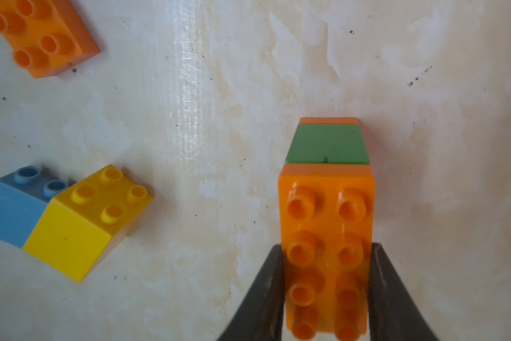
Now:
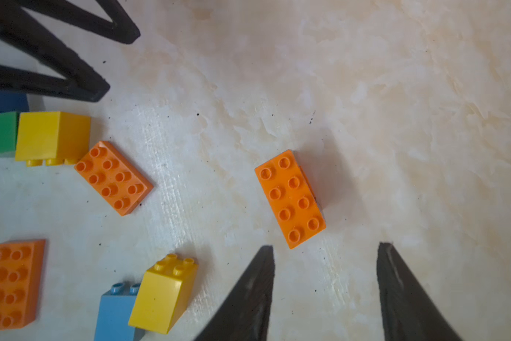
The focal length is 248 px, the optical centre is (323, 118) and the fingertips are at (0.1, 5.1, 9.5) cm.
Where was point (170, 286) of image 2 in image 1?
[94, 233]
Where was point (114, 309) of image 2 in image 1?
[16, 206]
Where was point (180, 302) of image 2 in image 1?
[107, 248]
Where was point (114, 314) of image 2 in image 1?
[15, 211]
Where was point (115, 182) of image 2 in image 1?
[18, 12]
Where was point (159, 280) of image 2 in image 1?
[76, 220]
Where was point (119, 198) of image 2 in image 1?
[25, 48]
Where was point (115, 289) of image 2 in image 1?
[20, 178]
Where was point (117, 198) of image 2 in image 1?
[21, 47]
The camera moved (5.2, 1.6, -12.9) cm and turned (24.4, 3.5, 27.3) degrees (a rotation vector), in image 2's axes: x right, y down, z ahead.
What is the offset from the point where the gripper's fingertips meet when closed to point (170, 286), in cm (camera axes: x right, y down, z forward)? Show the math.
Match in image 1: (94, 233)
Lens distortion: small
Without the rotation = (94, 233) rotated by (-24.4, -3.5, -27.3) degrees = (84, 615)
Parallax in y = 615 - 286 = 329 px
Pixels from centre = 615 - 118 = 497 px
Depth = (focal length * move down - pixels from centre * move ahead) / parallax = (248 * 1.6 - 497 * (-12.9)) / 329 = (396.8 - (-6411.3)) / 329 = 6808.1 / 329 = 20.7 cm
Right of the camera ~ -12.8 cm
Down from the camera ~ 13.1 cm
Offset = (right, down, depth) - fingertips = (-12.8, 13.1, 20.7) - (0.1, 5.1, 9.5) = (-12.9, 8.0, 11.2) cm
Would closing now pinch that exact spot? no
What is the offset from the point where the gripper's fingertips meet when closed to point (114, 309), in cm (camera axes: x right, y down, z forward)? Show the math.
Match in image 1: (16, 206)
Lens distortion: small
Without the rotation = (16, 206) rotated by (-24.4, -3.5, -27.3) degrees = (-59, 642)
Parallax in y = 642 - 309 = 333 px
Pixels from centre = 642 - 118 = 524 px
Depth = (focal length * move down - pixels from centre * move ahead) / parallax = (248 * 1.6 - 524 * (-12.9)) / 333 = (396.8 - (-6759.6)) / 333 = 7156.4 / 333 = 21.5 cm
Right of the camera ~ -18.2 cm
Down from the camera ~ 15.5 cm
Offset = (right, down, depth) - fingertips = (-18.2, 15.5, 21.5) - (0.1, 5.1, 9.5) = (-18.3, 10.4, 12.0) cm
Would closing now pinch that exact spot? no
